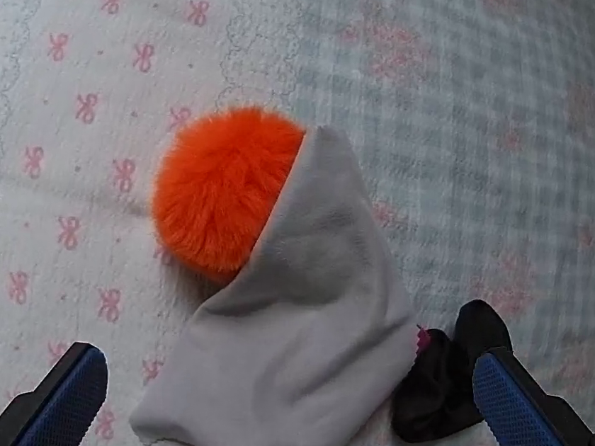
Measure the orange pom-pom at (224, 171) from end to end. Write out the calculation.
Physical size ≈ 6.5 cm
Edges: (179, 261), (257, 107)
Apparent size = √((257 − 179)² + (261 − 107)²) = 173 px
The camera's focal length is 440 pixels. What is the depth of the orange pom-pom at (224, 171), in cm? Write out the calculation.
Distance = focal length × physical size ÷ apparent size = 440 × 6.5 ÷ 173 = 16.5 cm
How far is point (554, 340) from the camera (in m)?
0.25
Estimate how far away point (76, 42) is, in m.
0.19
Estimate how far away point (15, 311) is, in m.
0.18
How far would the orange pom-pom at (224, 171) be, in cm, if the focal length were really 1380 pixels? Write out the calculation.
Distance = focal length × physical size ÷ apparent size = 1380 × 6.5 ÷ 173 = 51.8 cm
